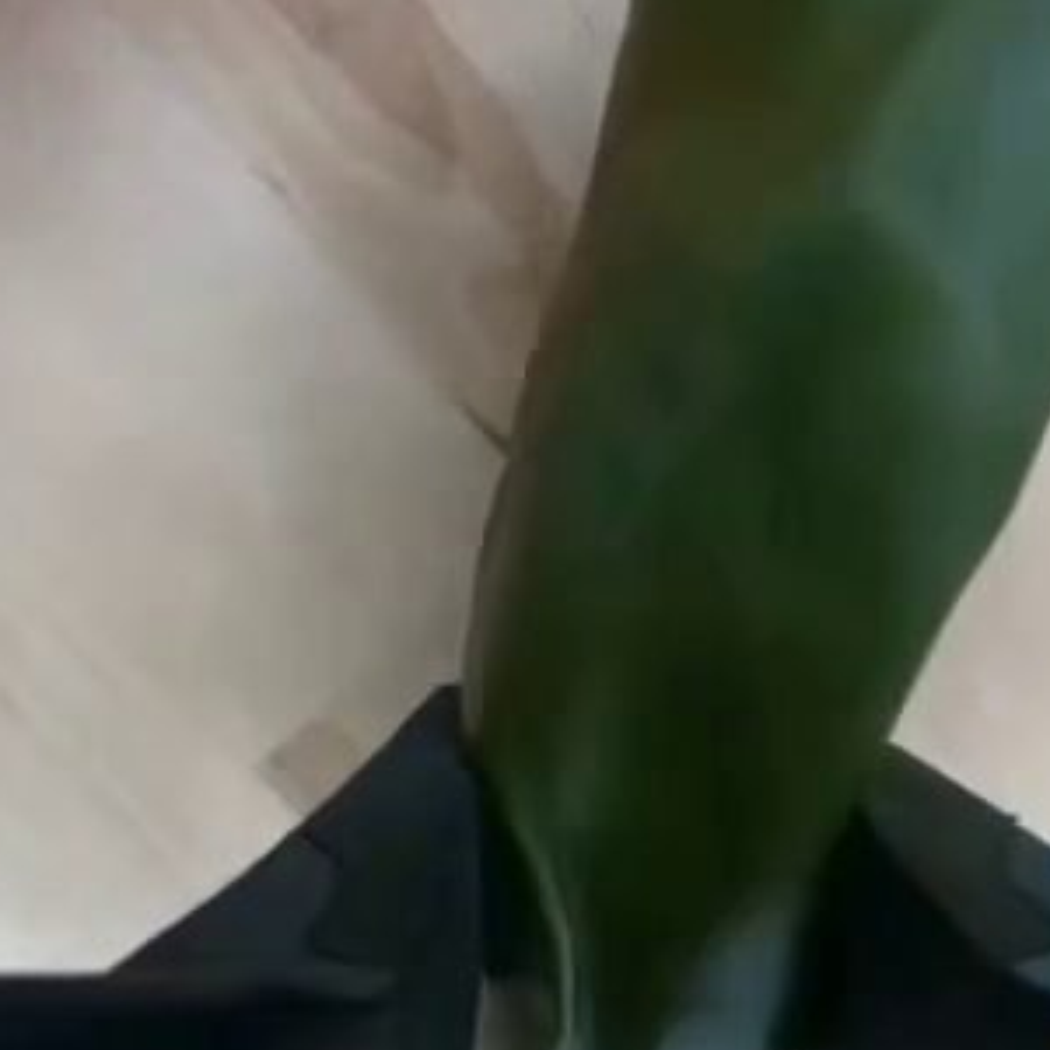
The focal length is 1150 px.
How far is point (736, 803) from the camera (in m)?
0.078
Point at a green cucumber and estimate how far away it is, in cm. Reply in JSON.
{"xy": [803, 523], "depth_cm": 7.3}
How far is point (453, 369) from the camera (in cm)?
11.9
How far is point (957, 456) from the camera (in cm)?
7.2
